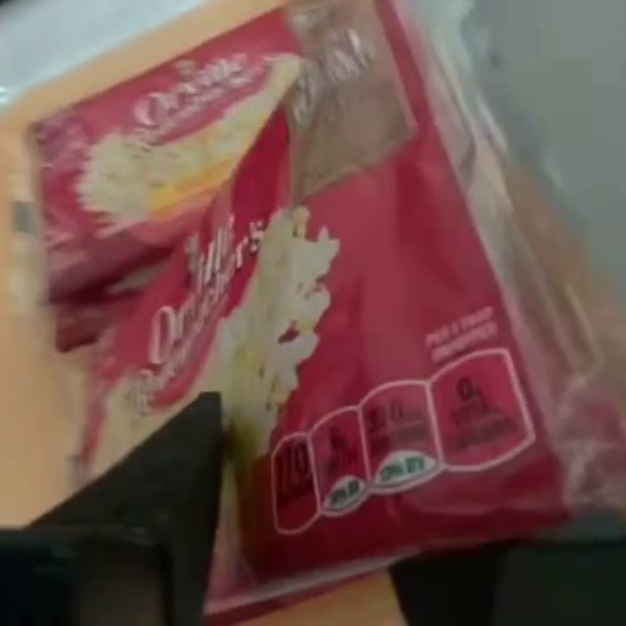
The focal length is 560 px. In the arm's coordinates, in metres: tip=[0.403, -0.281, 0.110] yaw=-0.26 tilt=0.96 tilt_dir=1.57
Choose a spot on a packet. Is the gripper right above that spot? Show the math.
Packet: at (138, 150)
Spot straight below the gripper: (369, 521)
Error right in the picture ≈ -0.064 m
Error up in the picture ≈ 0.130 m
Picture right, in the arm's axes = (cos(yaw), sin(yaw)) = (cos(-0.26), sin(-0.26)) = (0.966, -0.257)
Picture up, in the arm's axes = (-sin(yaw), cos(yaw)) = (0.257, 0.966)
Move = error right · picture right + error up · picture up = -0.064 · (0.966, -0.257) + 0.130 · (0.257, 0.966) = (-0.028, 0.142) m
Goal = tip + move = (0.403, -0.281) + (-0.028, 0.142) = (0.375, -0.139) m
Distance to move = √((-0.028)² + 0.142²) = 0.145 m
Lined up (within 0.02 m)? 0.145 ≥ 0.02, so no
